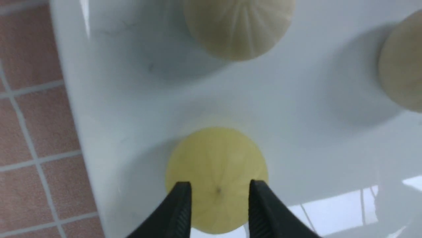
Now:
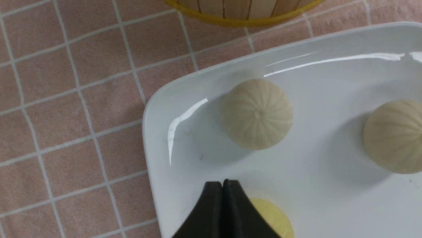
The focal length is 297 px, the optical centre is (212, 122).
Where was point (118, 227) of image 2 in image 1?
[30, 157]
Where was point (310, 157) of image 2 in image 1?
[303, 81]
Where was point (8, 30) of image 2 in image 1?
out of view
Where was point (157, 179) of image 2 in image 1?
[79, 93]
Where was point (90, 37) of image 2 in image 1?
out of view
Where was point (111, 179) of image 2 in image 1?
[16, 89]
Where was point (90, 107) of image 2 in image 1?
out of view
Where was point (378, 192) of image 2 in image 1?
[382, 134]
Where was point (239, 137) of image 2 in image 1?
[208, 34]
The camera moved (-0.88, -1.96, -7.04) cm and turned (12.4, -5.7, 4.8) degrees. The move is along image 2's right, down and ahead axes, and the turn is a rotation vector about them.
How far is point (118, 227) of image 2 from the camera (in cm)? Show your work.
Match in image 1: (30, 157)
Lens distortion: small
Corrected for the turn = (30, 157) rotated by (-12.4, 5.7, -4.8) degrees = (66, 235)
Shift in x = 66 - 118 = -52 px
Pixels from centre = 66 - 212 = -146 px
Depth = (focal length * move right - pixels from centre * move ahead) / shift = (297 * (-0.88) - (-146) * (-7.04)) / (-52) = (-261.36 - 1027.84) / (-52) = -1289.2 / (-52) = 24.8 cm
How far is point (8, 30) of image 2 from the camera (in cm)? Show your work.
Match in image 1: out of view, so can't triangulate
Depth ≈ 25.3 cm
